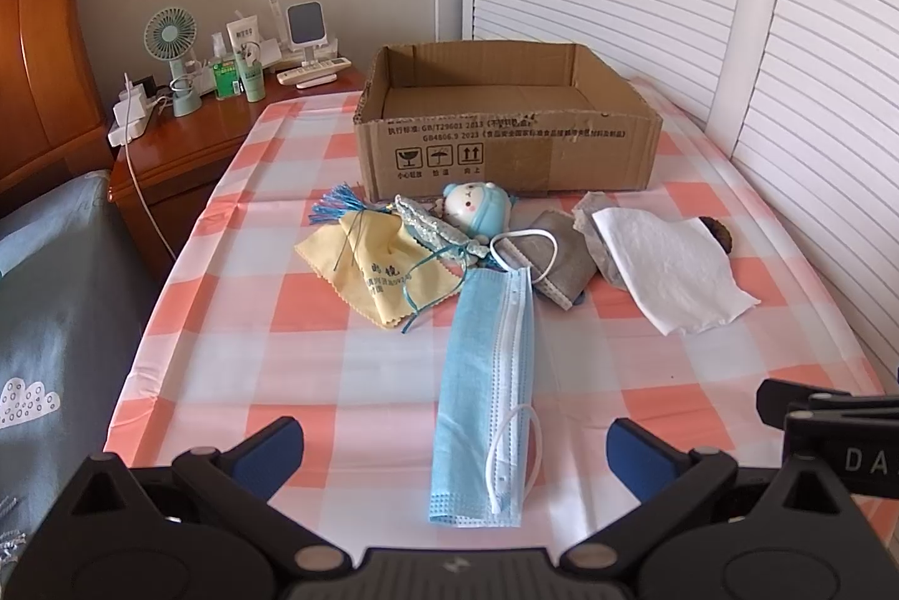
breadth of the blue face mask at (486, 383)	5 cm
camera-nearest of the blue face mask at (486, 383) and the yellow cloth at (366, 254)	The blue face mask
